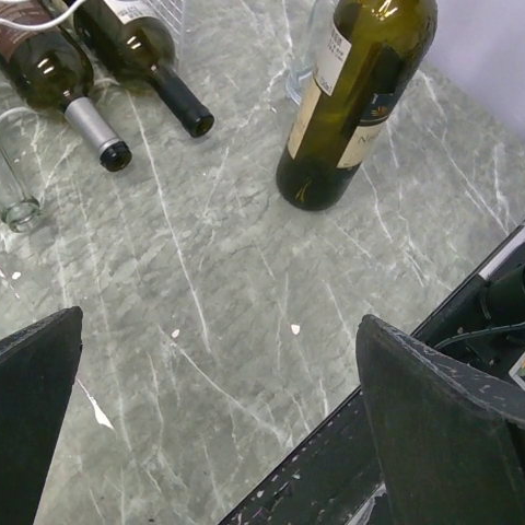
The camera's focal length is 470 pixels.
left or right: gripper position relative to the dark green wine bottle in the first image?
right
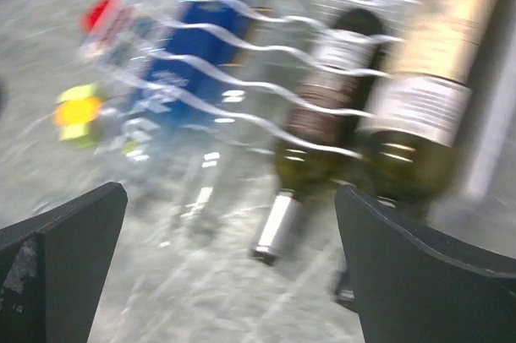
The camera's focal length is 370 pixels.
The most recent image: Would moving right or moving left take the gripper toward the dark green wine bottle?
right
